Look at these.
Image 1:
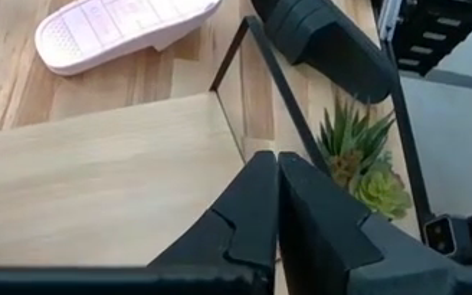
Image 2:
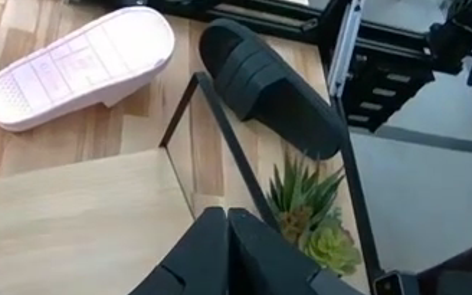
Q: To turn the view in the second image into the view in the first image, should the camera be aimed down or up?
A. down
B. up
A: A
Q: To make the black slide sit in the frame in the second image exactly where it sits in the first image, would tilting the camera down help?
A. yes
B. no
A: A
